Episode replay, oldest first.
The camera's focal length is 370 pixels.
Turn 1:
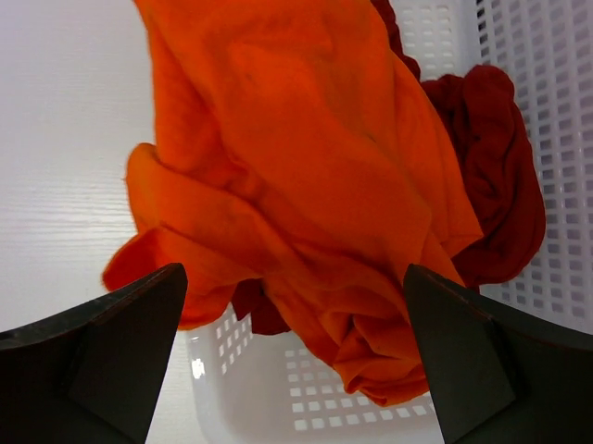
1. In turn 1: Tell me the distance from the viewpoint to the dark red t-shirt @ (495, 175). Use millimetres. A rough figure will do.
252 mm
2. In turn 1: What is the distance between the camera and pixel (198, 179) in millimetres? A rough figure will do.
183 mm
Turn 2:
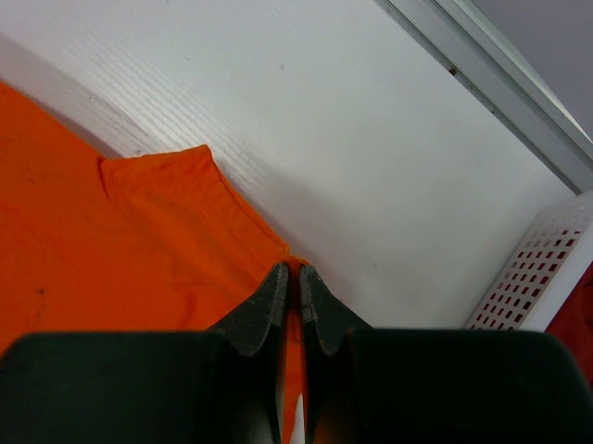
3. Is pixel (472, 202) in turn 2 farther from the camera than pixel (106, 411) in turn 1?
Yep
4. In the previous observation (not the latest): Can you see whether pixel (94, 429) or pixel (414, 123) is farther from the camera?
Pixel (414, 123)
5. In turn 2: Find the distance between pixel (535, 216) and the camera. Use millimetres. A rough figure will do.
324 mm
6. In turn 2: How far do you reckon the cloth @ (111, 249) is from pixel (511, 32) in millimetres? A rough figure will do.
359 mm
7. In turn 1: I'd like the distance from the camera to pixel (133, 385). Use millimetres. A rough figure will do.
103 mm
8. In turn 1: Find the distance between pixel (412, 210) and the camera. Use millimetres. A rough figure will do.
173 mm
